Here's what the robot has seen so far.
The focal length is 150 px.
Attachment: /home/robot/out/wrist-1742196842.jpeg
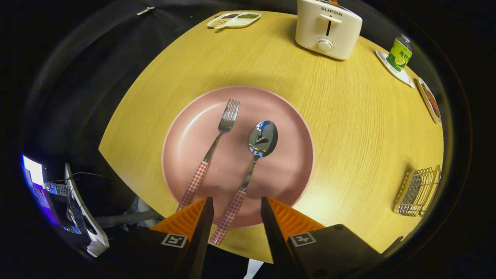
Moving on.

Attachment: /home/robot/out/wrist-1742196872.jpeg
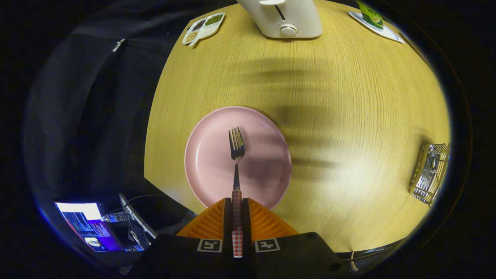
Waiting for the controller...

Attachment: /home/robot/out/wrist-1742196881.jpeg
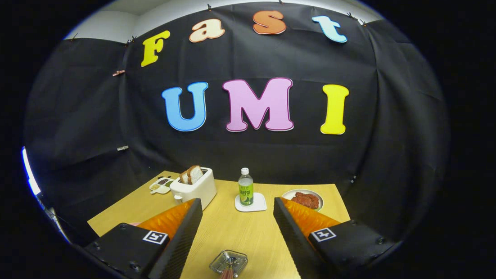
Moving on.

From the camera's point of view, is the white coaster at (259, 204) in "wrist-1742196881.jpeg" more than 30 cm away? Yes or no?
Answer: Yes.
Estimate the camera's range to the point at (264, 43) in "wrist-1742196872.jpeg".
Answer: Estimated at 25.6 cm.
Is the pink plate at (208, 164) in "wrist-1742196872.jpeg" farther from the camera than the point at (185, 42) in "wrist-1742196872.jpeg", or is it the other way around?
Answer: The point at (185, 42) in "wrist-1742196872.jpeg" is further.
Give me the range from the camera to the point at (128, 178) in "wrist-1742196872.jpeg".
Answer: It's roughly 65.7 cm from the lens.
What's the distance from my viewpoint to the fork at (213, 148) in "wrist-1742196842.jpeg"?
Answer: 19.9 cm from the camera.
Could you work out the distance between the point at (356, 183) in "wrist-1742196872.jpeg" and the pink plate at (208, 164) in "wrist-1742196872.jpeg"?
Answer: Around 26.1 cm.
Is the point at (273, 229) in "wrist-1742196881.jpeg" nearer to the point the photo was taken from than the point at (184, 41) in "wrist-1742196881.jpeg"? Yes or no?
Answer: Yes.
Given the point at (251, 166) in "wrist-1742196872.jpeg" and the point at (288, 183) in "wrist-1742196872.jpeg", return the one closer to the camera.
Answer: It looks like the point at (288, 183) in "wrist-1742196872.jpeg" is nearer.
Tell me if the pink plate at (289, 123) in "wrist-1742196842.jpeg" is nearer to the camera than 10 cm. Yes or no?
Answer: No.
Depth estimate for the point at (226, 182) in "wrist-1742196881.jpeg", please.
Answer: That's 87.0 cm.
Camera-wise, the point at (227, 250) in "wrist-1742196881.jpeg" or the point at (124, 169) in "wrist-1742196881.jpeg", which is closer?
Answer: The point at (227, 250) in "wrist-1742196881.jpeg" is the nearer one.
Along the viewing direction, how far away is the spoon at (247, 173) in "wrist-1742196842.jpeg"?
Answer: About 18.3 cm.
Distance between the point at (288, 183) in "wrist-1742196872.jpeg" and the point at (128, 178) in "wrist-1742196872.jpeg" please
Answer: approx 93.6 cm
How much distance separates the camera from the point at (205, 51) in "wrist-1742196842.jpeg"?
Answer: Maybe 29.4 cm.
